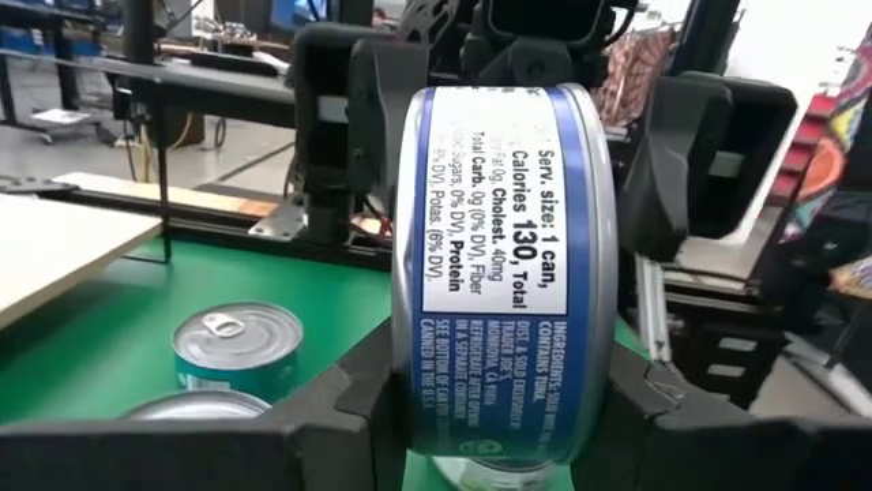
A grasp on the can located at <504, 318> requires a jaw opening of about 3.6 cm.
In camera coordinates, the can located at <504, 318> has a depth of 6.9 cm.
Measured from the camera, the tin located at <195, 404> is 20.7 cm away.
